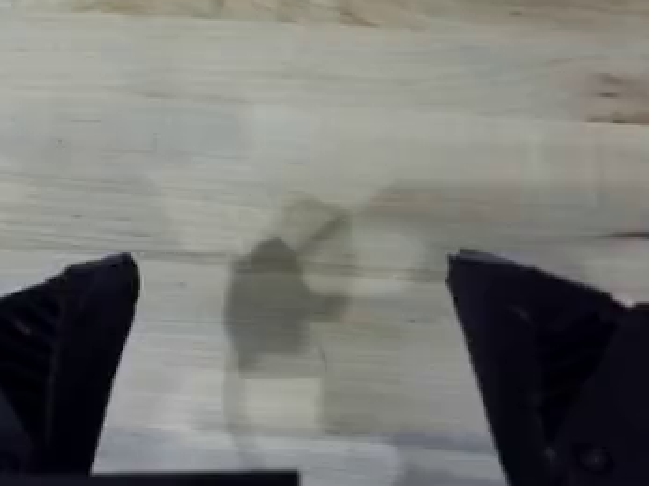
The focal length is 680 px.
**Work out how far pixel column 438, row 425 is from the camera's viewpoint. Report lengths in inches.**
14.6 in.

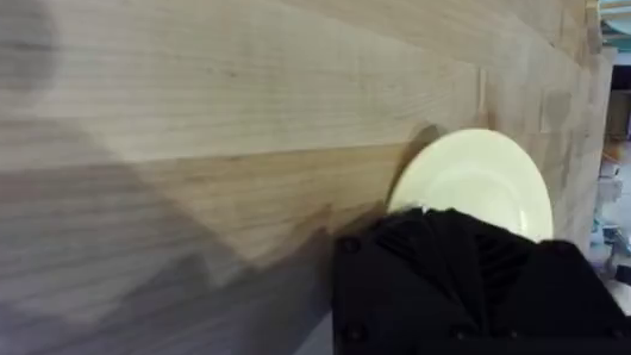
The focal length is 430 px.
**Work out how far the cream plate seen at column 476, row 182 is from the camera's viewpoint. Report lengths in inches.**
8.1 in.

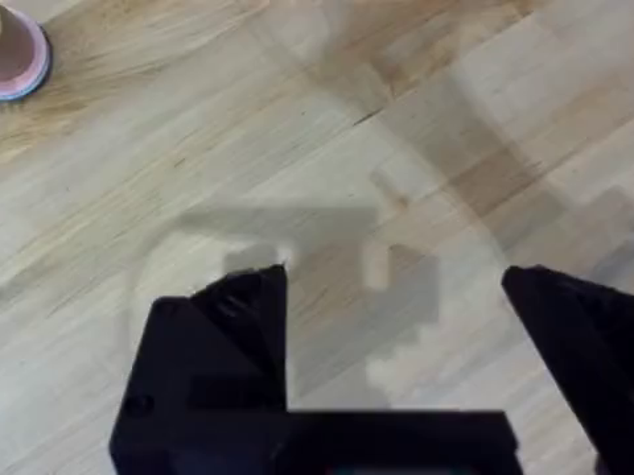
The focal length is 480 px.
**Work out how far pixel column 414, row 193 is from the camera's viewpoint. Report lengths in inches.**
17.8 in.

